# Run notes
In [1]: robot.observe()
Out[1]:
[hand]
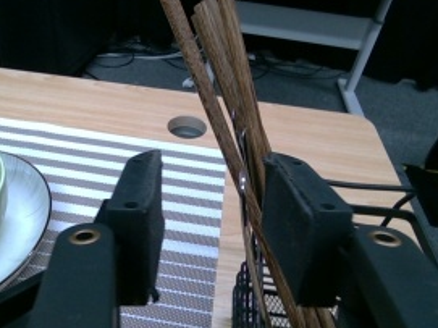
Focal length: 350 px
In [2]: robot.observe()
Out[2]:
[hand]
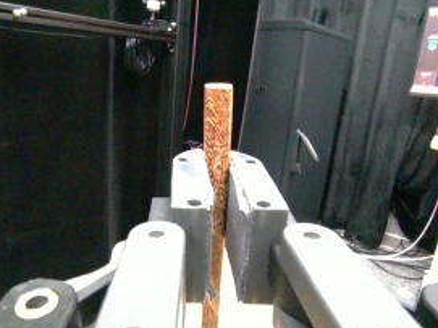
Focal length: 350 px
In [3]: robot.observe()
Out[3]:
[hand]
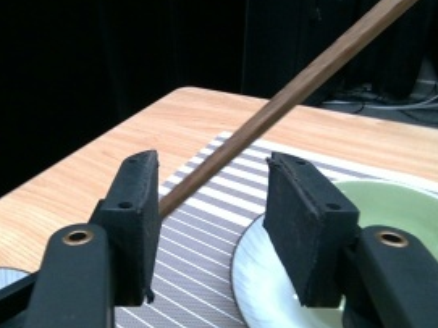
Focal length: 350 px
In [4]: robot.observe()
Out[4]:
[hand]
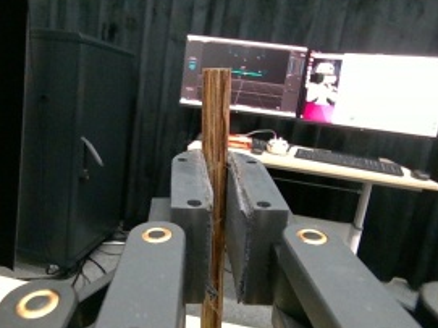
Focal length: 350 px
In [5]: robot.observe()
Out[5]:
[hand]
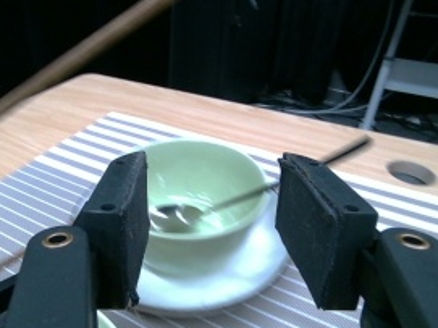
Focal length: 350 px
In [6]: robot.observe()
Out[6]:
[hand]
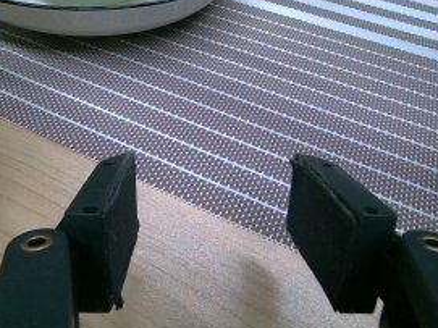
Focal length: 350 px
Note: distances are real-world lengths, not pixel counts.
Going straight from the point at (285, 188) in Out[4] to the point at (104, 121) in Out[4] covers 1.05 m.
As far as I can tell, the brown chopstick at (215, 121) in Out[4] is 0.10 m from the camera.
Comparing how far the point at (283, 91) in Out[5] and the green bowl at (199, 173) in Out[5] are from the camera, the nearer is the green bowl at (199, 173) in Out[5].
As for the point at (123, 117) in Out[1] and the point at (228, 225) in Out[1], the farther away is the point at (123, 117) in Out[1].
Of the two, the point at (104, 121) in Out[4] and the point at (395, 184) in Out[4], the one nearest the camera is the point at (395, 184) in Out[4].
